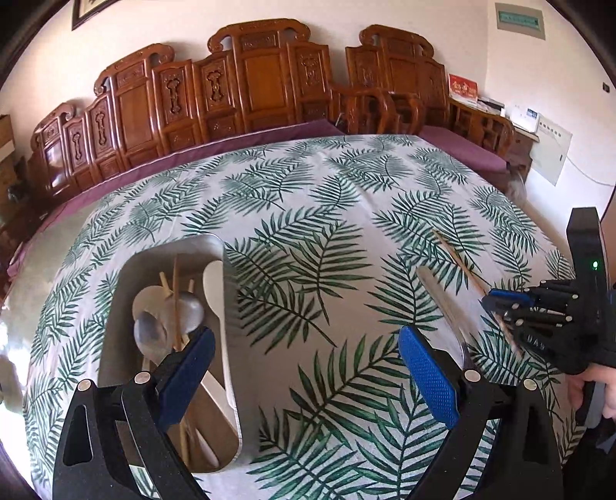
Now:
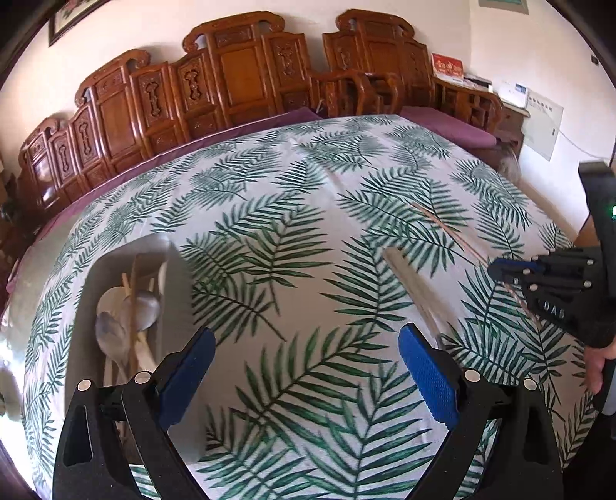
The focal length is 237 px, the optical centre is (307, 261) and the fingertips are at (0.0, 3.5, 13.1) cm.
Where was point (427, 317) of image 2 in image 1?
[455, 329]
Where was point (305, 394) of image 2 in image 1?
[356, 394]
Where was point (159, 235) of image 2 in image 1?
[206, 237]
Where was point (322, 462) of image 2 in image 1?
[371, 454]
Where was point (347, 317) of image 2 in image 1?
[389, 326]
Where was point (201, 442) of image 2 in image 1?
[254, 444]
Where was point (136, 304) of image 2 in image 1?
[179, 304]
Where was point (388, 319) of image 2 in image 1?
[423, 329]
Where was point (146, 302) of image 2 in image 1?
[187, 303]
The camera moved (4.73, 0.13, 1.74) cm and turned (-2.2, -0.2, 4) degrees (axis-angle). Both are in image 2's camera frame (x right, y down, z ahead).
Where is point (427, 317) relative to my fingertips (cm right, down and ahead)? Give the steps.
Match in image 1: (455, 329)
Lens distortion: too large to triangulate
Estimated depth: about 17.7 cm
Right of the camera: about 10.1 cm
Down from the camera: about 4.7 cm
From the fingertips = (right, down, depth) - fingertips = (10.1, 4.7, 17.7) - (0.0, 3.5, 13.1) = (10.1, 1.2, 4.6) cm
Between the fingers? no
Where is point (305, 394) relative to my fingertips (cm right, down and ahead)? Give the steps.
Match in image 1: (356, 394)
Lens distortion: too large to triangulate
Estimated depth: about 14.9 cm
Right of the camera: about -0.2 cm
Down from the camera: about 9.3 cm
From the fingertips = (right, down, depth) - fingertips = (-0.2, 9.3, 14.9) - (0.0, 3.5, 13.1) = (-0.2, 5.8, 1.8) cm
Between the fingers? no
